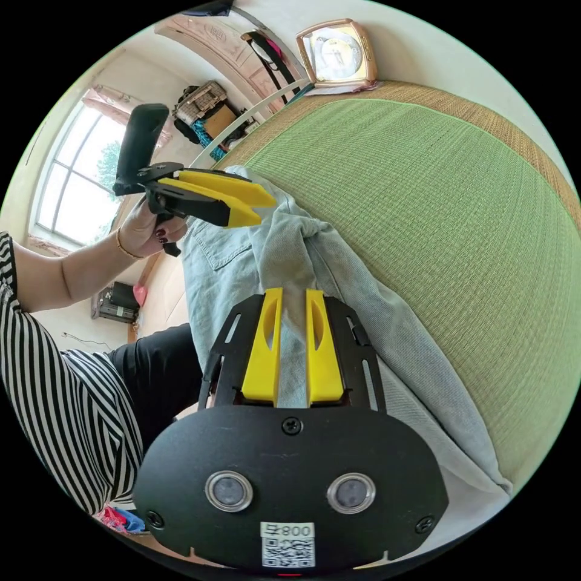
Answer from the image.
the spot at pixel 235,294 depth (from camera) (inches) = 8.7
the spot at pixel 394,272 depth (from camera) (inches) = 5.8
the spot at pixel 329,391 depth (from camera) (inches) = 2.4
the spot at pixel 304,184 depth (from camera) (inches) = 9.5
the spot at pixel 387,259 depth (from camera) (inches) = 6.1
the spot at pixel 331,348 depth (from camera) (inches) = 3.1
